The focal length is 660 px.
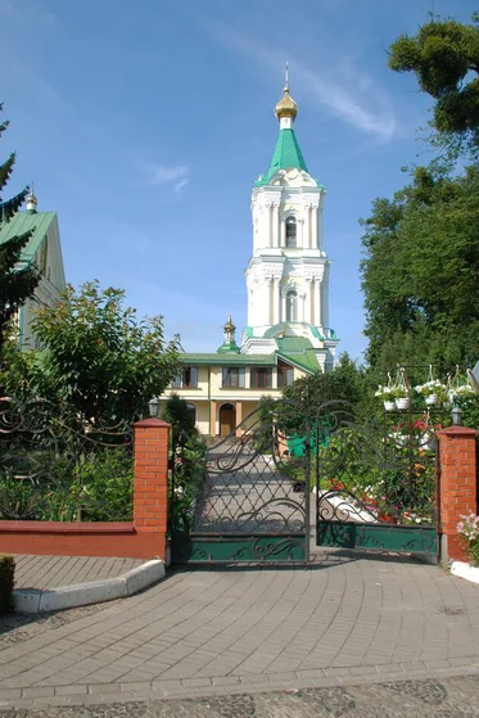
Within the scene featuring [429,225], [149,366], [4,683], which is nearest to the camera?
[4,683]

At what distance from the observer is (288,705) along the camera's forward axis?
426 cm

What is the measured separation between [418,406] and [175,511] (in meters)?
7.37

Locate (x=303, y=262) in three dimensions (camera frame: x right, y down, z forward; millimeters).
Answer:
(6298, -9450, 64573)

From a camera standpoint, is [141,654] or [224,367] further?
[224,367]

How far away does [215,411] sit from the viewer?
5083 cm

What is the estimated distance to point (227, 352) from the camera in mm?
58405

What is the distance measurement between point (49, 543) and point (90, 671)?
319 cm

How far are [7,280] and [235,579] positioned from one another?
13407 mm

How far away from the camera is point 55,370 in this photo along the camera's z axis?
11528 millimetres

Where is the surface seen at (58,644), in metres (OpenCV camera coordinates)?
(-1.43, 2.25, 5.22)

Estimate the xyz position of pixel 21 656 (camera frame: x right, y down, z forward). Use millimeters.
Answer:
(-1623, 2215, 4911)

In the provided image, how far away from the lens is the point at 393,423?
553 inches

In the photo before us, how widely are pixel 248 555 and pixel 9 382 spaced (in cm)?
623

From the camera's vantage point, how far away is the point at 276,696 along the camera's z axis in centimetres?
438

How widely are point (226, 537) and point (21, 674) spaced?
11.3ft

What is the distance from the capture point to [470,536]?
7.78 meters

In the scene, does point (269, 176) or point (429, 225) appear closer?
point (429, 225)

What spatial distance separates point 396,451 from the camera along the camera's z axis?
9239 mm

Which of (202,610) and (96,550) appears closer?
(202,610)

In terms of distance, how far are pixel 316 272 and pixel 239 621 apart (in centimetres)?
5994

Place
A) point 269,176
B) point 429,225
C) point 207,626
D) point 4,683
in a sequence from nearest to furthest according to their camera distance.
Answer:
point 4,683, point 207,626, point 429,225, point 269,176

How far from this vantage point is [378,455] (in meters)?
8.48
